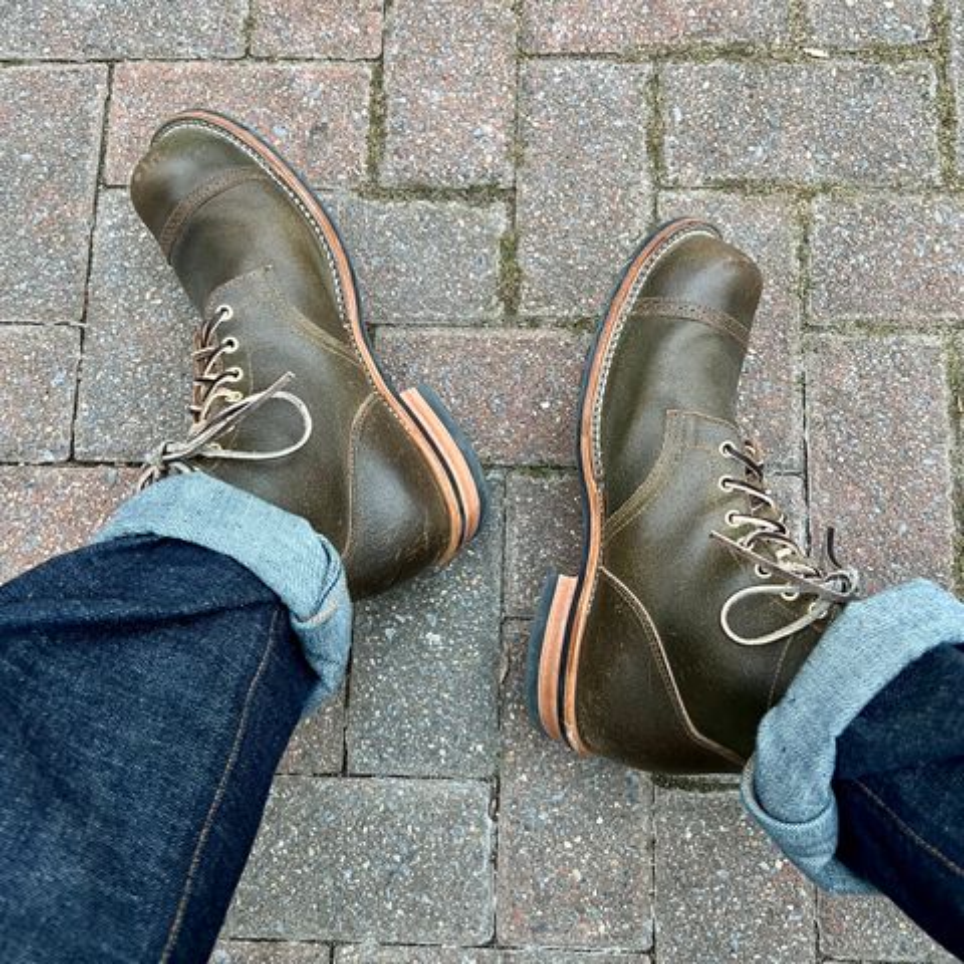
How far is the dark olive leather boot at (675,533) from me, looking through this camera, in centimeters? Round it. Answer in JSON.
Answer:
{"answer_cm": 98}
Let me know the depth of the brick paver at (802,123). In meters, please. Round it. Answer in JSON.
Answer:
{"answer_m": 1.11}
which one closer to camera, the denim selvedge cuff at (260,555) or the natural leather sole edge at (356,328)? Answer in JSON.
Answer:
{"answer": "denim selvedge cuff"}
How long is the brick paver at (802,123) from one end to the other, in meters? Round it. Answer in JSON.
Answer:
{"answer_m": 0.18}
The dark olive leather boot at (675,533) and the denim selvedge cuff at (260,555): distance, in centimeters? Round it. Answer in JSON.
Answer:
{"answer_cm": 25}
